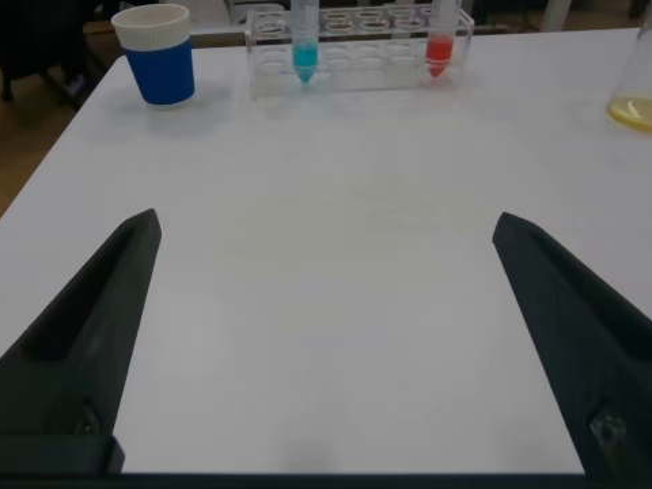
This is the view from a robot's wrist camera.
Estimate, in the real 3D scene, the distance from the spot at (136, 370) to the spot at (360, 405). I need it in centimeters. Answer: 12.8 cm
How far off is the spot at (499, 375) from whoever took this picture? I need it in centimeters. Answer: 24.8 cm
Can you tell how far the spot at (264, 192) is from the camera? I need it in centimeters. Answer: 36.5 cm
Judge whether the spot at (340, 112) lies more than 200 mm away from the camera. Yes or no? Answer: yes
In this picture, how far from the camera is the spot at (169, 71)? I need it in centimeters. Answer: 44.0 cm
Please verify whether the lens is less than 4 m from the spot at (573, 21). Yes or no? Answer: yes
